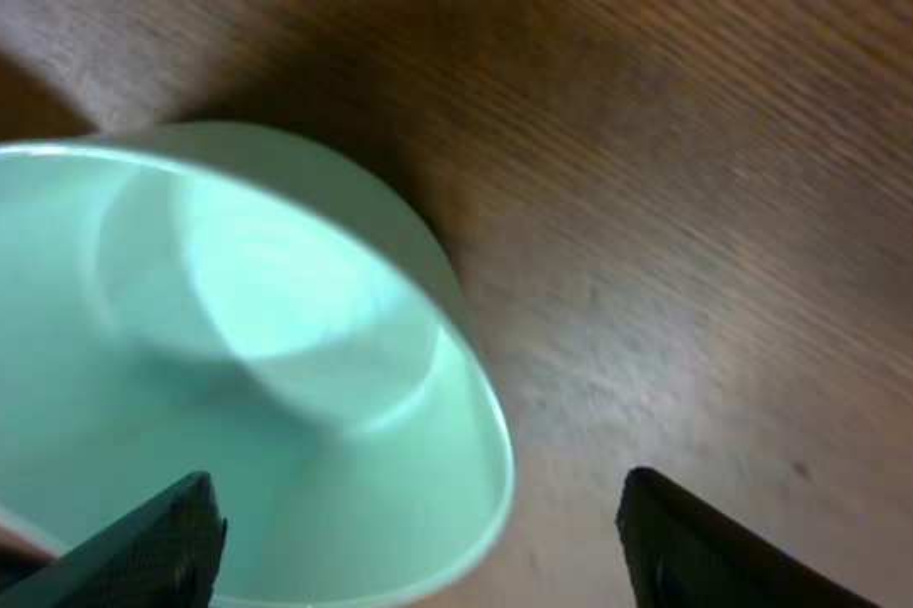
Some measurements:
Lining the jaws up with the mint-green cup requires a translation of 6.4 cm left and 0.8 cm up.
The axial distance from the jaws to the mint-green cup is 5.7 cm.
